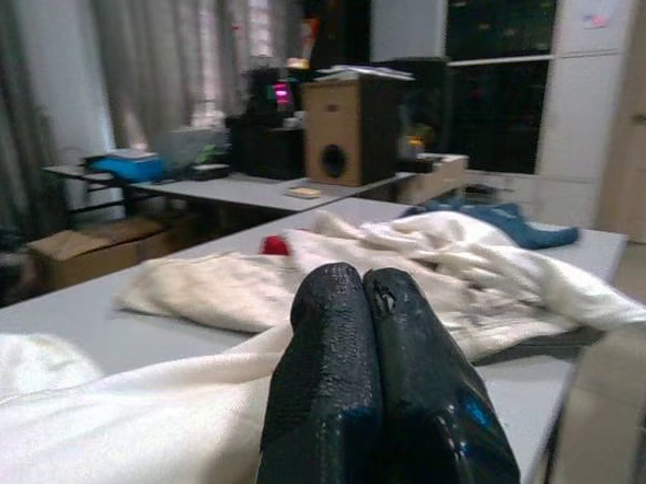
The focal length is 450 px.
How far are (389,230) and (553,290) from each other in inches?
9.07

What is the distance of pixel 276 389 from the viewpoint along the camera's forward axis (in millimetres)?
65

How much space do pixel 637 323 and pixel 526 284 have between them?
0.377 feet

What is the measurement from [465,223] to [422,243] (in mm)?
67

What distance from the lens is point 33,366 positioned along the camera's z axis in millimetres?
479

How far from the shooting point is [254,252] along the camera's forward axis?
32.67 inches

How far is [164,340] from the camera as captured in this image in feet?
1.80

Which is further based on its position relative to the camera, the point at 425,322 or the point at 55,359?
the point at 55,359

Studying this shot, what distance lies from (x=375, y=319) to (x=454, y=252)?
0.54 m

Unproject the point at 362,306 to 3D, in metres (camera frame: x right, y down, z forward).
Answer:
(0.007, 0.011, 0.076)

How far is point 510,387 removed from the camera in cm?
45.5

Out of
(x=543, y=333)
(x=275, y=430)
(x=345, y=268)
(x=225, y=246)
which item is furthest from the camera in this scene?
(x=225, y=246)

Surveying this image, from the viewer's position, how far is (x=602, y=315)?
47.5cm

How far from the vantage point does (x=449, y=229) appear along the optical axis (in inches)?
24.40

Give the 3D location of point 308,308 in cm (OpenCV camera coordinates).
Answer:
(-0.3, 1.2, 7.7)

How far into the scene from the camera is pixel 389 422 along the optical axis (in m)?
0.06

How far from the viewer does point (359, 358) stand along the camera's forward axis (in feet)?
0.21

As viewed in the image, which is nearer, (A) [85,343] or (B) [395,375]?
(B) [395,375]

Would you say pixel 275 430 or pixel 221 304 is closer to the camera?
pixel 275 430

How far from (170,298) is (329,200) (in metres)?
0.70

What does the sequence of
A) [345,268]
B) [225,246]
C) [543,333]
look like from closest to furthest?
[345,268] → [543,333] → [225,246]

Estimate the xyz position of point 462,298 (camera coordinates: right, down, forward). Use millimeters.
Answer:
(164, 67, 521)

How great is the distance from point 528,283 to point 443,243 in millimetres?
125
